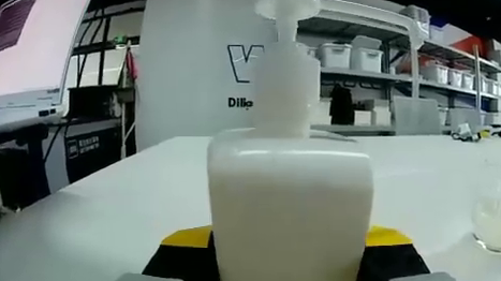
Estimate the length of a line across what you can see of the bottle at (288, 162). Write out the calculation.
Real span ≈ 5.4 cm
Edges: (208, 171), (367, 155)
Apparent span = √((367 − 208)² + (171 − 155)²) = 160 px
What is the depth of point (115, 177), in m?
0.318
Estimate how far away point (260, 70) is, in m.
0.090
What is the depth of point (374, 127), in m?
2.354
